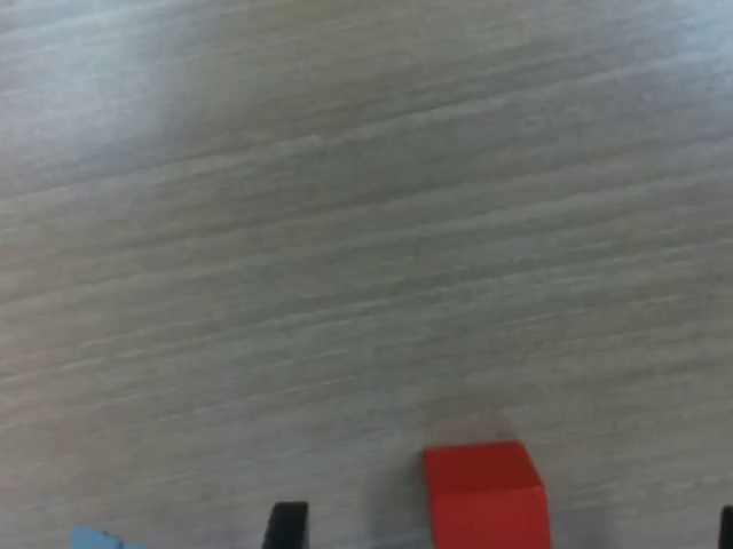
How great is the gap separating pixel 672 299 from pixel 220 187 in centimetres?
11.2

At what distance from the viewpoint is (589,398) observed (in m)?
0.175

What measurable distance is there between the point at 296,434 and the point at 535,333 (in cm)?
6.5

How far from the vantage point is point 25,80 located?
16.3 centimetres

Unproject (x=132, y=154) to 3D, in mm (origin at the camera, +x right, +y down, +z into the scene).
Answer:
(-55, -29, 166)

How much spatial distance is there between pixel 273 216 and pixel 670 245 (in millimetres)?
95

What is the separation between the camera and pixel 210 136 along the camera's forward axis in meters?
0.165

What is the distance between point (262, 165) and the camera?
166mm

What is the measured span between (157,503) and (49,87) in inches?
4.13

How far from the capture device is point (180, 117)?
16.4 centimetres

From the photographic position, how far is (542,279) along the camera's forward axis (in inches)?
6.71

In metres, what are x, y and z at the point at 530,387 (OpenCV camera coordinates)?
(0.041, 0.028, 0.175)

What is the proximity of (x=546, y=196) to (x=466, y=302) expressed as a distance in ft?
0.104

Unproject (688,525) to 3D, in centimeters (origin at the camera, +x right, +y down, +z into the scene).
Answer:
(8.2, 6.4, 18.0)

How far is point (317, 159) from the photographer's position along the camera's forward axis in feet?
0.544

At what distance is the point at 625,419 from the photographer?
0.577 ft

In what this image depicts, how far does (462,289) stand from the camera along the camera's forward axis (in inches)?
6.72

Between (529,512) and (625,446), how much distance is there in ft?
0.131
